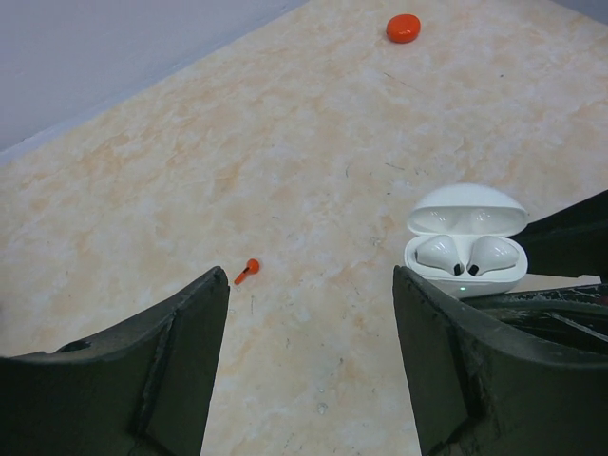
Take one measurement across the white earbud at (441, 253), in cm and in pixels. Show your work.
Actual size ≈ 1.3 cm
Opposite edges: (437, 267), (447, 235)
Size in the image = √((447 − 437)² + (267 − 235)²) = 34 px
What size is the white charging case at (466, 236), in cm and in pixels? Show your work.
Actual size ≈ 4.6 cm
Opposite edges: (466, 183), (466, 296)
Size in the image = 296 − 183 = 113 px
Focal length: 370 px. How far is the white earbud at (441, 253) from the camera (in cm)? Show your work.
Distance = focal length × actual size / size in the image = 370 × 1.3 / 34 = 14.1 cm
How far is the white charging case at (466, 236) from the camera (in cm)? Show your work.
Distance = focal length × actual size / size in the image = 370 × 4.6 / 113 = 15.1 cm
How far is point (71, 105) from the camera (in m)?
0.56
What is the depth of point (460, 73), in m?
0.50
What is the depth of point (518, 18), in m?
0.53
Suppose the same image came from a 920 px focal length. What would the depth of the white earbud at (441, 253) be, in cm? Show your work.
Distance = focal length × actual size / size in the image = 920 × 1.3 / 34 = 35.2 cm
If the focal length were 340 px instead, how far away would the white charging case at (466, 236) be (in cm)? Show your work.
Distance = focal length × actual size / size in the image = 340 × 4.6 / 113 = 13.8 cm
